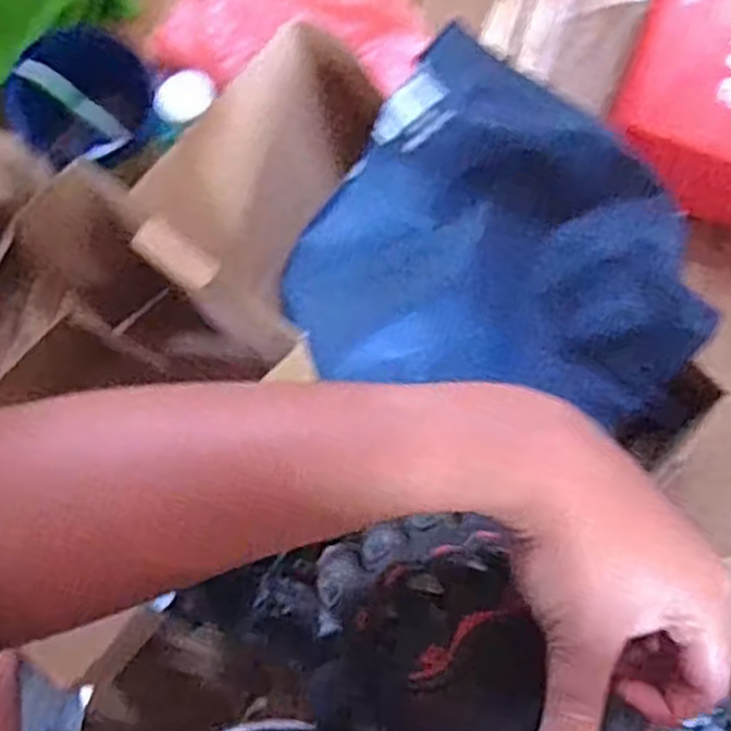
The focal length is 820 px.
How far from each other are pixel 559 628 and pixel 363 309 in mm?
485

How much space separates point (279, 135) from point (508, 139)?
0.222 meters

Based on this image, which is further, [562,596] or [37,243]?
[37,243]

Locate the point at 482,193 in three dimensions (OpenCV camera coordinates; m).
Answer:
(0.107, -0.151, 0.775)

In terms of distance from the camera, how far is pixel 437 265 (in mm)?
774

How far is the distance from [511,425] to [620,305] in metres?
0.516

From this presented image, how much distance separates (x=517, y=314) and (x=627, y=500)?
0.495 metres

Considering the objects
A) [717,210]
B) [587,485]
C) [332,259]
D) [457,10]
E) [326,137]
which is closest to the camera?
[587,485]

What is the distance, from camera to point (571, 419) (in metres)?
0.311

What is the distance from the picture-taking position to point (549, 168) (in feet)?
2.561

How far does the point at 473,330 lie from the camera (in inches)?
30.79

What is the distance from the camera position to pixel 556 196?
0.783 meters

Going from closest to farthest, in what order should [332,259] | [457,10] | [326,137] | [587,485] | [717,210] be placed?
[587,485] < [332,259] < [326,137] < [717,210] < [457,10]

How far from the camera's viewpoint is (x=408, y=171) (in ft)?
2.484

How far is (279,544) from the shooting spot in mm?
313

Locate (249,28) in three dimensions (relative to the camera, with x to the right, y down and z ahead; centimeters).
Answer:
(-12.8, -36.9, 100.3)

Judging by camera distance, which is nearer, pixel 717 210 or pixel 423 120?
pixel 423 120

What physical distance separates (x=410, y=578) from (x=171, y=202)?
534 millimetres

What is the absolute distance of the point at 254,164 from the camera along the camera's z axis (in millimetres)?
832

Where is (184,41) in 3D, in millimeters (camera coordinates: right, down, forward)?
(-207, -364, 1032)

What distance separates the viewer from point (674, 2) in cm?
94.5

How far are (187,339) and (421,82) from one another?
13.02 inches

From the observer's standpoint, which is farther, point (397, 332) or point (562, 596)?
point (397, 332)
